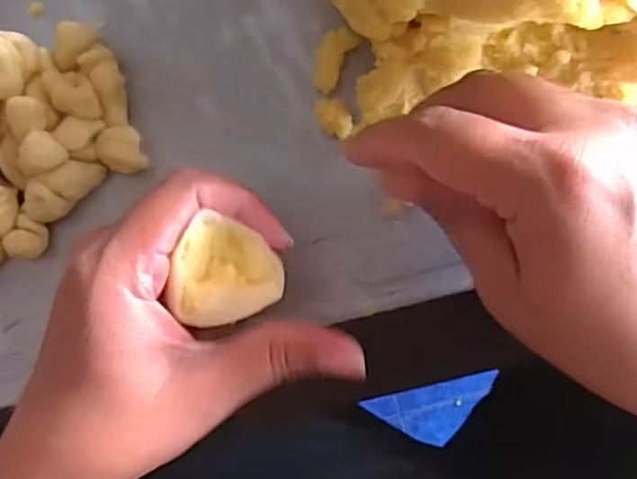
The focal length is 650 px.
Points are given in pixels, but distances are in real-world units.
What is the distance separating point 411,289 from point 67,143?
172mm

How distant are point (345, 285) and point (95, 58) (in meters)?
0.16

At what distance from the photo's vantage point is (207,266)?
23.9cm

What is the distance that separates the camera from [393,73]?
0.892 ft

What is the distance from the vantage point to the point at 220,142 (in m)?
0.30

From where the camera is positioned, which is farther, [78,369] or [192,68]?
[192,68]

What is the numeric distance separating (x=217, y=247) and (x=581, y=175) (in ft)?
0.42

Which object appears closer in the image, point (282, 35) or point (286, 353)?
point (286, 353)

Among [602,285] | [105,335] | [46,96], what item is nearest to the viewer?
[602,285]

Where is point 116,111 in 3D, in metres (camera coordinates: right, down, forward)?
(-0.096, -0.061, 0.307)

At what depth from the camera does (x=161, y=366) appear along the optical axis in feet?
0.76

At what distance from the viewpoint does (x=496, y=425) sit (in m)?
0.45

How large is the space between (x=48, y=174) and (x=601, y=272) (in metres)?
0.23

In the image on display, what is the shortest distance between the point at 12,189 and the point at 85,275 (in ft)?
0.37

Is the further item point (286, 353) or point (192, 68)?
point (192, 68)

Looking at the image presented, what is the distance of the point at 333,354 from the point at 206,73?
0.15 metres

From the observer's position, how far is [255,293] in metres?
0.24

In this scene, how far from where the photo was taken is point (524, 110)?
0.680 ft

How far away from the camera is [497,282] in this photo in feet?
0.70

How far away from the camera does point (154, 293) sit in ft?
0.76

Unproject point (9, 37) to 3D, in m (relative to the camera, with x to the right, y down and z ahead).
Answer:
(-0.140, -0.092, 0.293)

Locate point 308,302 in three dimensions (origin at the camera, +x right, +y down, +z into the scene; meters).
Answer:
(-0.005, 0.028, 0.291)

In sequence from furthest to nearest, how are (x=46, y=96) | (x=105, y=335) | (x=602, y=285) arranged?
(x=46, y=96) → (x=105, y=335) → (x=602, y=285)
